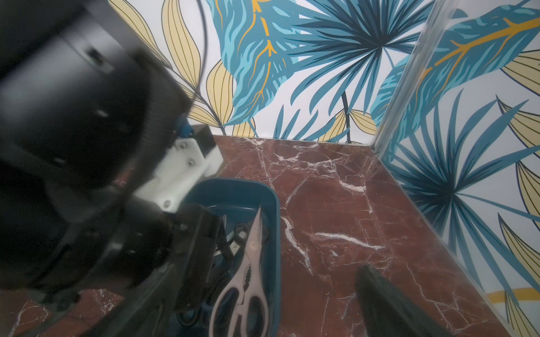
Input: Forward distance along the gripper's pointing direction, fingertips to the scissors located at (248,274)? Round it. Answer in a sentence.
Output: Projected onto the approach axis, the distance from the fingertips to the scissors located at (248,274) comes to 12 centimeters.
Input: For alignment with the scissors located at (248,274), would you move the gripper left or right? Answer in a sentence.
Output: The lateral correction needed for the scissors located at (248,274) is to the left.
